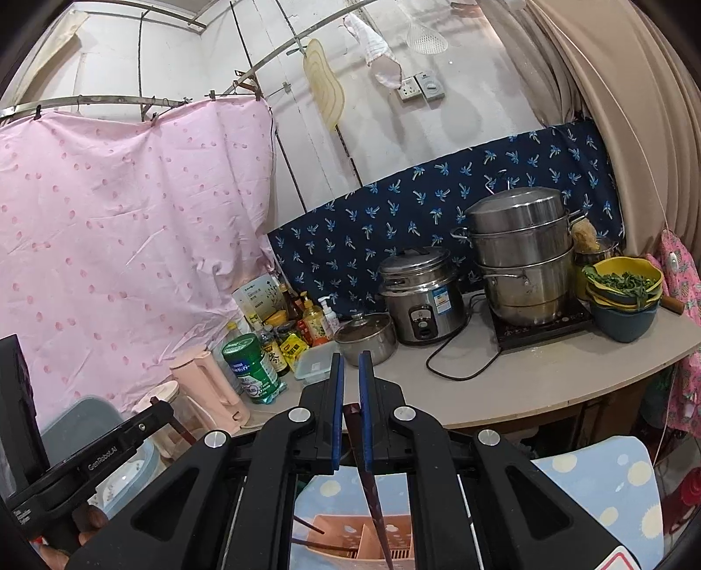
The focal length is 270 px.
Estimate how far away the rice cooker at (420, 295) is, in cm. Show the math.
Real size ≈ 22.4 cm
Edges: (388, 309), (457, 280)
Apparent size = sqrt((457 - 388)^2 + (309 - 280)^2) = 75 px
Depth = focal length * real size / apparent size = 270 * 22.4 / 75 = 80.6 cm
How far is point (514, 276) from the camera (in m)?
0.546
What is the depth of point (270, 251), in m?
1.196
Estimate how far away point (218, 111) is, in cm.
84.5
